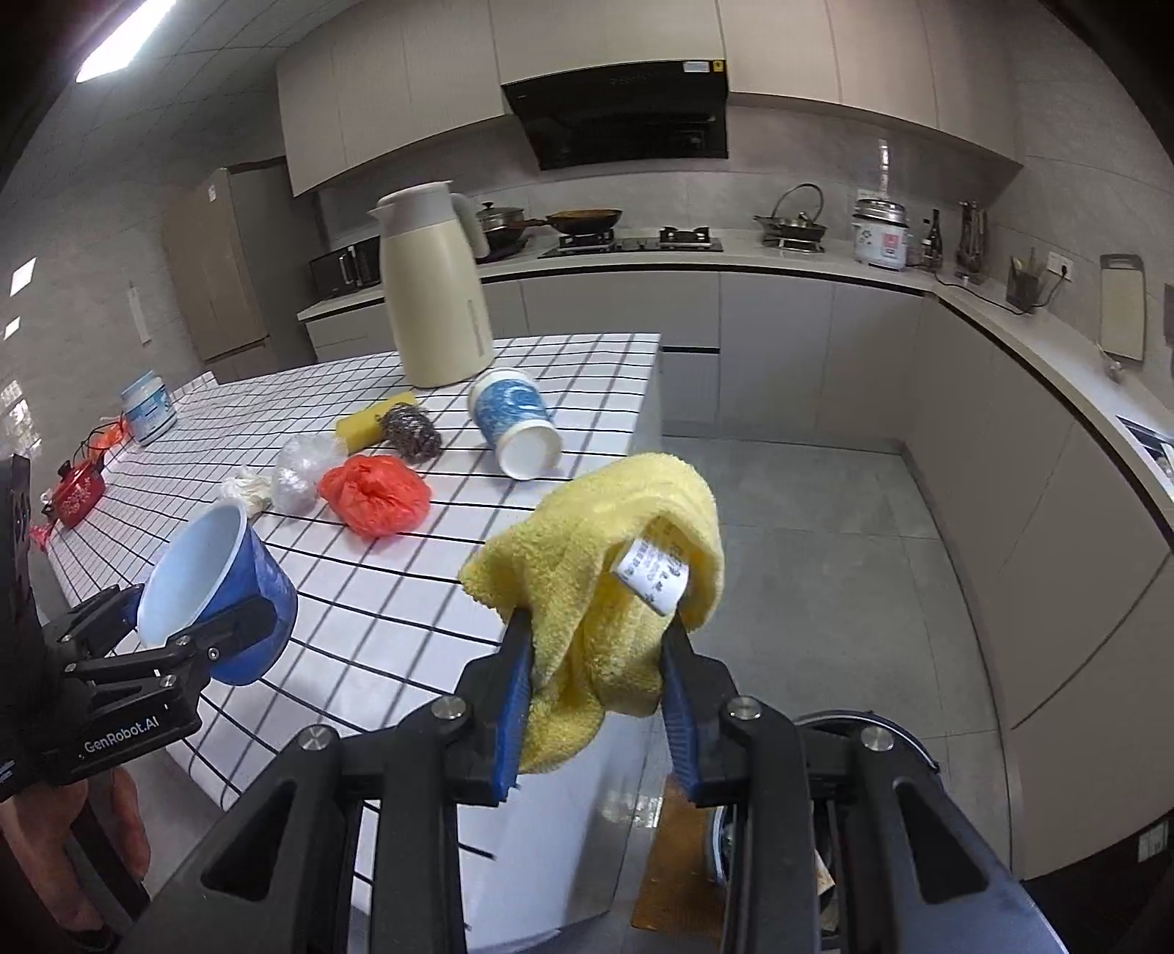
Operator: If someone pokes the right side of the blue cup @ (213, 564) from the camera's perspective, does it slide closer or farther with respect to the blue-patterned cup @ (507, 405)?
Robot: Farther
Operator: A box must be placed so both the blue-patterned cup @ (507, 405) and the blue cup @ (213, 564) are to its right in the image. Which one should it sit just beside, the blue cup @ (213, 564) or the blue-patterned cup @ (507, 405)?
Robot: The blue cup
